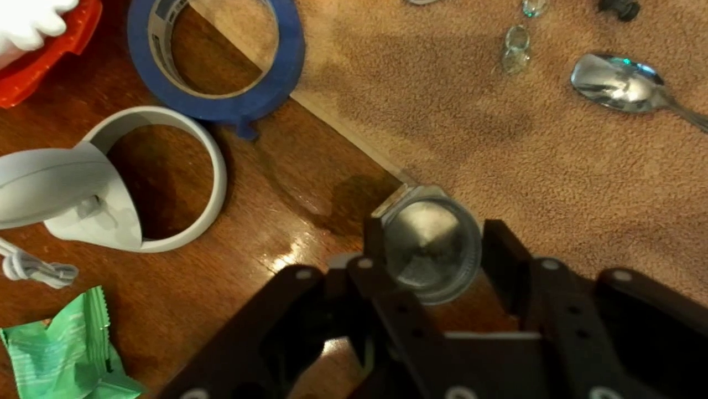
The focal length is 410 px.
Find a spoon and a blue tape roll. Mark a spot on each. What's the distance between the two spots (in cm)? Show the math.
Spoon: pixel (616, 82), depth ≈ 28.8 cm
Blue tape roll: pixel (218, 56), depth ≈ 28.1 cm
Offset in the image plane ≈ 28.0 cm
Depth offset = 28.8 − 28.1 = 0.7 cm
Distance = √(offset in the image plane² + depth offset²) = √(28.0² + 0.7²) = 28.0 cm
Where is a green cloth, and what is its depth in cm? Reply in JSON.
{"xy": [56, 355], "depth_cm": 24.3}
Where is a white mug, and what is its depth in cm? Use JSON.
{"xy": [160, 178], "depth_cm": 28.0}
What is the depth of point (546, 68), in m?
0.288
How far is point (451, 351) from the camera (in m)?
0.080
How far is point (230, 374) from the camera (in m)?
0.082
